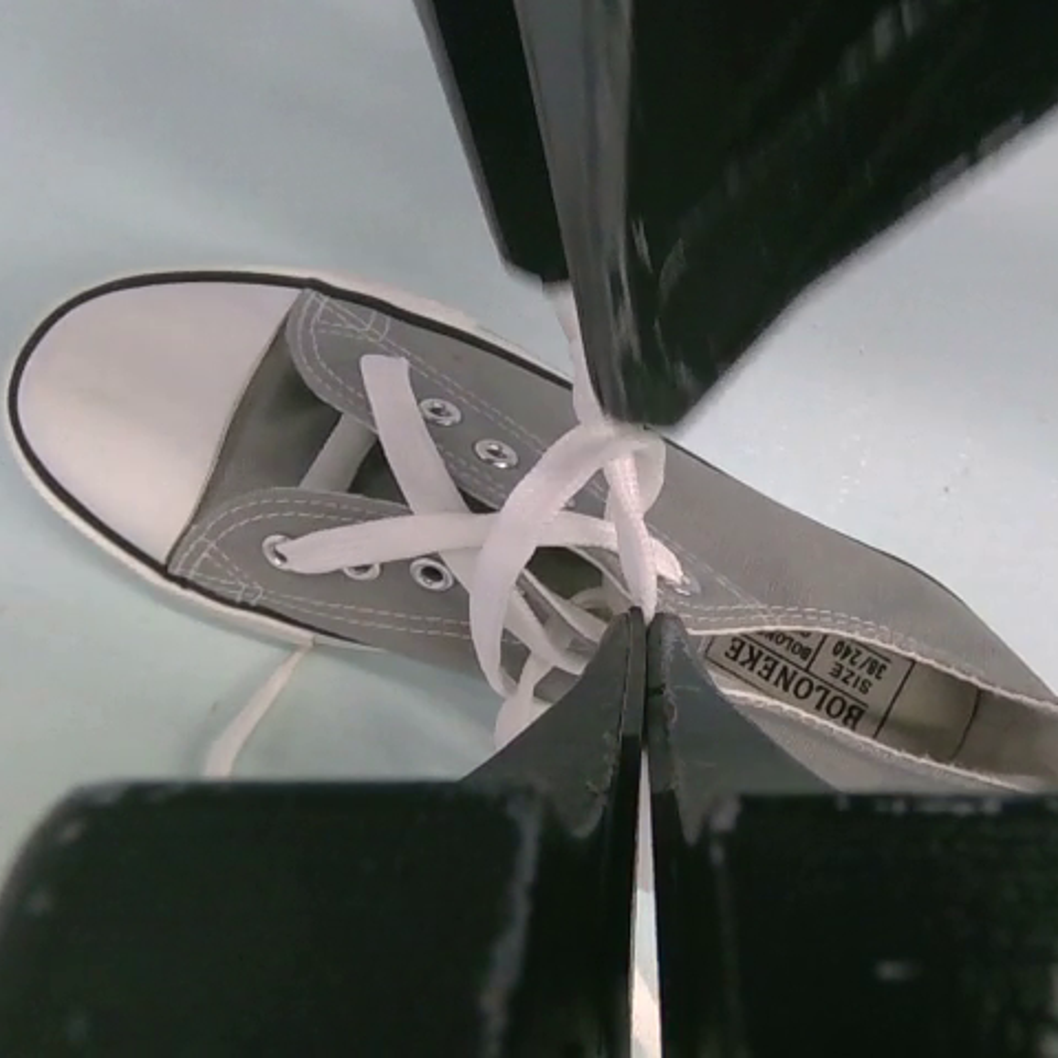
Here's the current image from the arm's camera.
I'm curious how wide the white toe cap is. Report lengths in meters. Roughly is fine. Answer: 0.05 m
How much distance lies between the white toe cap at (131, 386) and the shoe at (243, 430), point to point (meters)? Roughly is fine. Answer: 0.03 m
